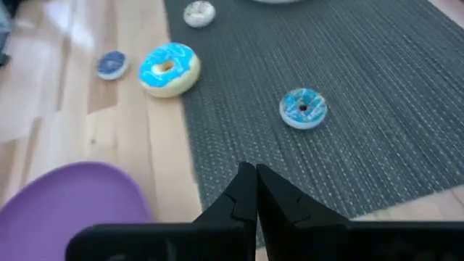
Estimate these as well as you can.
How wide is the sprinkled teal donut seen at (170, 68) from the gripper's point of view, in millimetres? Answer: Around 78 millimetres, I'd say.
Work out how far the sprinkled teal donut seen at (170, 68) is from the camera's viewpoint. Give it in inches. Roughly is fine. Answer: Roughly 12 inches from the viewpoint.
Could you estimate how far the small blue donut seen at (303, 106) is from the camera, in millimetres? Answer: Around 252 millimetres.
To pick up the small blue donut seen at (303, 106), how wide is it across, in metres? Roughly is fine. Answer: Around 0.05 metres across.
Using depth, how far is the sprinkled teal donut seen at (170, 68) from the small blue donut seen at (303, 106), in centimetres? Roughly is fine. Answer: I get 17 centimetres.
